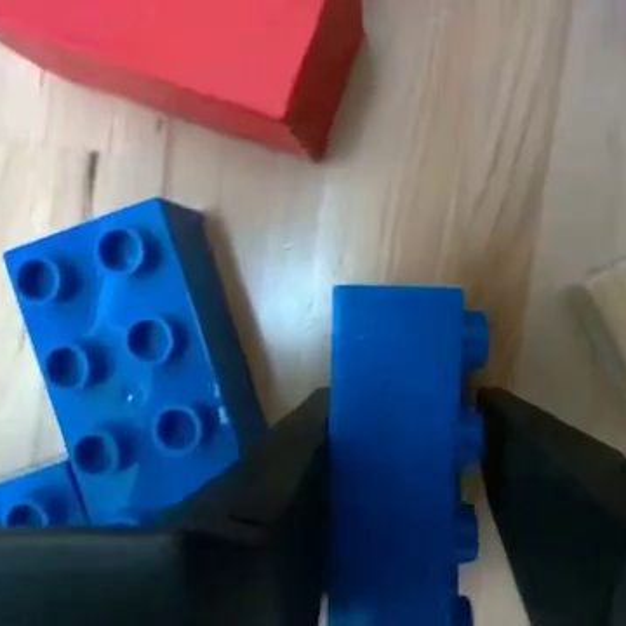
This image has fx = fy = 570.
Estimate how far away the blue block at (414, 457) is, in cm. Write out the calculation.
Physical size ≈ 2.2 cm
Edge pixels: (331, 454), (477, 460)
Size in pixels = √((477 - 331)² + (460 - 454)²) = 146 px
Distance from the camera = focal length · physical size / size in pixels = 570 · 2.2 / 146 = 8.6 cm
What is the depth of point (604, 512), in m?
0.061
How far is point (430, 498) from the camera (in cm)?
8.2
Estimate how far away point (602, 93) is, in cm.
10.9
